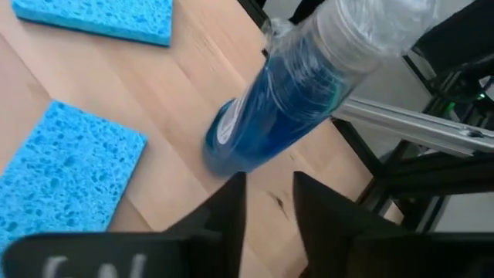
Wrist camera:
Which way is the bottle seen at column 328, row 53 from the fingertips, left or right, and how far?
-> Right 0.7 inches.
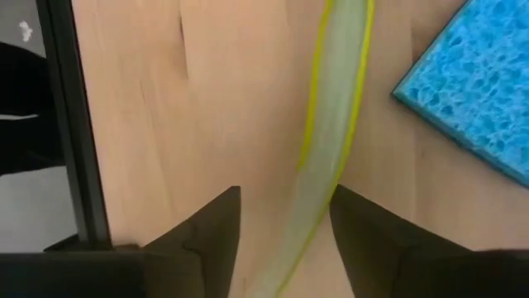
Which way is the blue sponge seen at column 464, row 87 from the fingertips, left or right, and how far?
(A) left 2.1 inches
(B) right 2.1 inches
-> (B) right 2.1 inches
